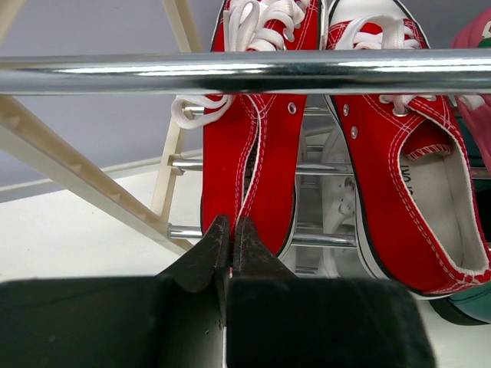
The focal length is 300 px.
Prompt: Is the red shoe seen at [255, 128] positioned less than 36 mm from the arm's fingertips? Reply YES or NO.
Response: NO

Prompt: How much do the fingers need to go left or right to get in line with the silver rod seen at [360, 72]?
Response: 31 mm right

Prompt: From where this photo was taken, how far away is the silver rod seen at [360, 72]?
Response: 67 mm

